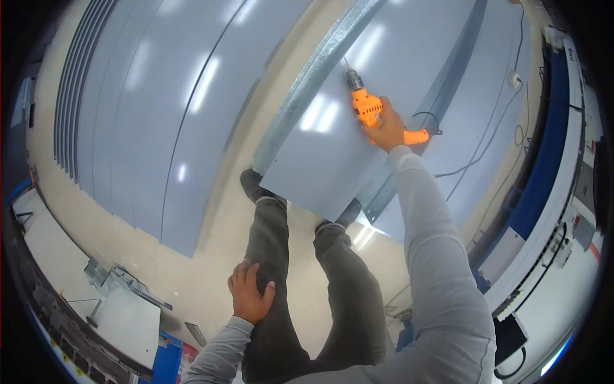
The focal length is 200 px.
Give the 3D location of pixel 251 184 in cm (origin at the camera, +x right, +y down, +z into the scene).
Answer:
(-24.7, -0.7, 81.6)

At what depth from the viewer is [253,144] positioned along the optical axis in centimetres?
78.0

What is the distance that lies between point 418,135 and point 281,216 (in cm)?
58.8

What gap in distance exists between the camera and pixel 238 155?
0.80 m

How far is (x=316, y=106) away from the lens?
3358mm

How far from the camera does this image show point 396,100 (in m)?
1.80

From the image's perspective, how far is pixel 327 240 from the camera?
2.648ft

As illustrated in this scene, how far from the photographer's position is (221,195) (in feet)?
2.81

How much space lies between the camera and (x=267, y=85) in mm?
701

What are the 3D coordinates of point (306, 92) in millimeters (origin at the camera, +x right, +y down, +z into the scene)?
(-11, -358, 698)

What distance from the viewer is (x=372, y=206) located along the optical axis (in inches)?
35.85

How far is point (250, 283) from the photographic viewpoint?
0.44 m

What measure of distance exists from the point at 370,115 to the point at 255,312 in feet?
1.96

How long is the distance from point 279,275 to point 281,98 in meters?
0.64

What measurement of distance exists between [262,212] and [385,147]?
1.692 ft

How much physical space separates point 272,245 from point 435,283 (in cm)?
53.8

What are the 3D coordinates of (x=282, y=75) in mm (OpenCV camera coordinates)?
(-104, -433, 681)

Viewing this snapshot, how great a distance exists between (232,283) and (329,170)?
0.43m
